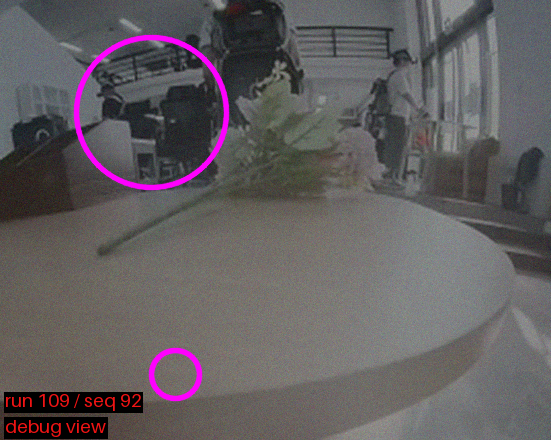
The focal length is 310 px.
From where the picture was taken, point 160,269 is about 95 millimetres away.
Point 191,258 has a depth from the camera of 106 millimetres.
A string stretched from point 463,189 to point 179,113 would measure 3022 millimetres.
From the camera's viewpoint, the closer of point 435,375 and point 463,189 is point 435,375.
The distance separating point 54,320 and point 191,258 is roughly 53 millimetres.
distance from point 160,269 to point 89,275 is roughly 25 millimetres
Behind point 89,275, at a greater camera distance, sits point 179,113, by 3225 millimetres.
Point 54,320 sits 59 millimetres from the camera.
